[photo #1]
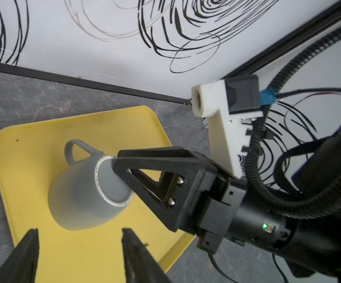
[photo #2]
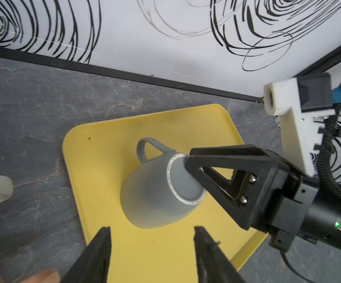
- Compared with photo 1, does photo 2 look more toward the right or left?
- Left.
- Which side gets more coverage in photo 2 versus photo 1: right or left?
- Left.
